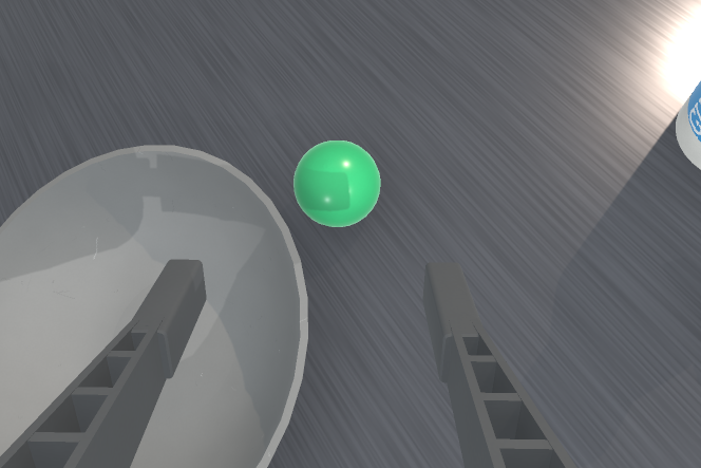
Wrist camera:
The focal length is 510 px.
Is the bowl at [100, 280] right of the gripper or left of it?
It's left for the bowl at [100, 280].
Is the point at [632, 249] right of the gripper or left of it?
It's right for the point at [632, 249].
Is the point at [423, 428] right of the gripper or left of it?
It's right for the point at [423, 428].
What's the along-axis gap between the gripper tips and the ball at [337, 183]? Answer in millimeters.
71 mm more.
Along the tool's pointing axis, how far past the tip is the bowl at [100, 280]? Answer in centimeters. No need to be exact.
Approx. 9 cm.
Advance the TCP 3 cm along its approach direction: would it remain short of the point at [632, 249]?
Yep
